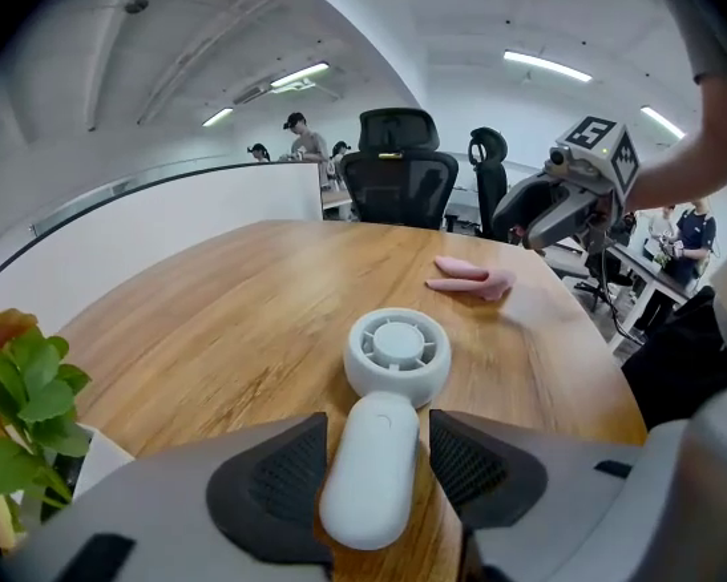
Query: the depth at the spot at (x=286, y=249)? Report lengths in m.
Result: 0.436
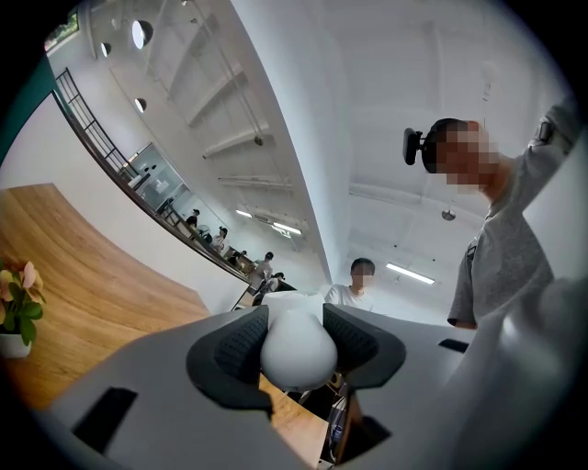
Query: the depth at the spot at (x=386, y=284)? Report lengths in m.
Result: 3.807
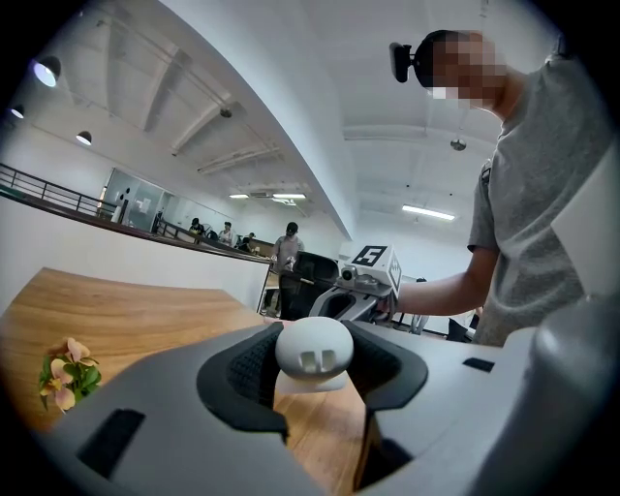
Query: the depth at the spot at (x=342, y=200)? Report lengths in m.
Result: 2.838
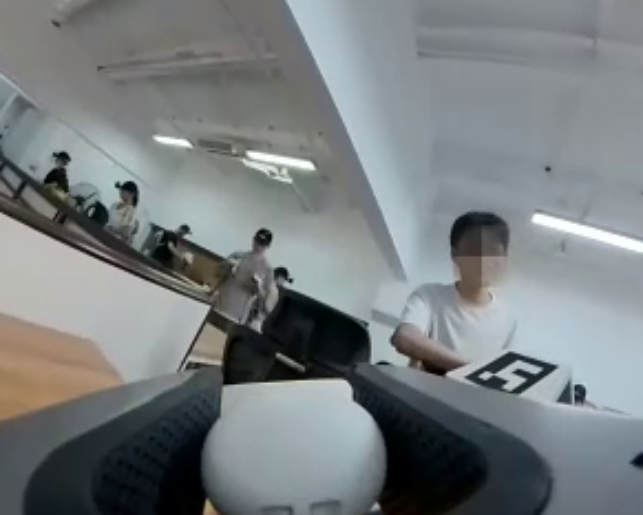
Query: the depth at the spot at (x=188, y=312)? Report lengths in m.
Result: 1.192
